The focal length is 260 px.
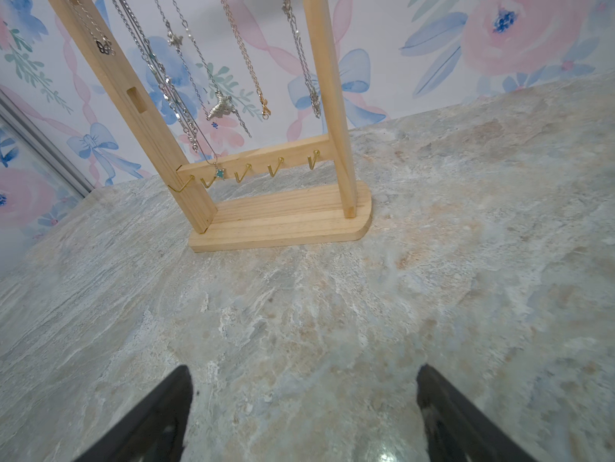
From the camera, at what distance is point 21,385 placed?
0.290m

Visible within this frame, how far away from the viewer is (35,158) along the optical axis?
0.615 m

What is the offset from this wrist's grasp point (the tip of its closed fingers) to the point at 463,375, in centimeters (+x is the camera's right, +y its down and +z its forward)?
(10.6, 4.2, 8.1)

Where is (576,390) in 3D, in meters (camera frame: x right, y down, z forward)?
(0.163, 0.089, 0.155)

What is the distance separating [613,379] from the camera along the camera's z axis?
6.06 inches

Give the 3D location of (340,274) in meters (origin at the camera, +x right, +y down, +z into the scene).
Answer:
(0.033, 0.041, 0.264)

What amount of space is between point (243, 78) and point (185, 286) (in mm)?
350

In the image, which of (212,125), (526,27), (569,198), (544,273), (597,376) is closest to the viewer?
(597,376)

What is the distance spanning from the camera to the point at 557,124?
0.317 meters

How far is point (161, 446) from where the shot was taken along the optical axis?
0.078 meters

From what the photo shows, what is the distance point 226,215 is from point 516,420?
35.5 cm

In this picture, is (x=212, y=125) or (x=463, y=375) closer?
(x=463, y=375)

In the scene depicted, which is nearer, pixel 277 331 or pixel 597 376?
pixel 597 376

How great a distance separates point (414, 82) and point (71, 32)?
43.5 centimetres

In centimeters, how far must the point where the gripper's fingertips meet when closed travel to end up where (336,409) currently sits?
11.6

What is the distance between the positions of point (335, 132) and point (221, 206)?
0.231 meters

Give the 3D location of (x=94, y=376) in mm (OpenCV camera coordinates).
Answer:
(-221, 141, 269)

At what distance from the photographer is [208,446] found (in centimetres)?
19.4

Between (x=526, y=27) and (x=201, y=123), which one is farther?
(x=201, y=123)

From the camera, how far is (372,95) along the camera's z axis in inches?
17.58

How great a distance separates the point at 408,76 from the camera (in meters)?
0.419

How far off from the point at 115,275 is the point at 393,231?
393mm

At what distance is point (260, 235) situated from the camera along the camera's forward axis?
32.4 centimetres

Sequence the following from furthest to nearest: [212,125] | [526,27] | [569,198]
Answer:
[212,125]
[526,27]
[569,198]

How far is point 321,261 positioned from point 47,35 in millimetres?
627

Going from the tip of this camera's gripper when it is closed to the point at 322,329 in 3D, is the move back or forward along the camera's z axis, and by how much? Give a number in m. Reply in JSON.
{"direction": "forward", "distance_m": 0.134}

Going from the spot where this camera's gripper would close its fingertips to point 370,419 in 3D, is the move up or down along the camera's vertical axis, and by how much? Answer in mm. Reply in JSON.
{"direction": "down", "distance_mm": 69}
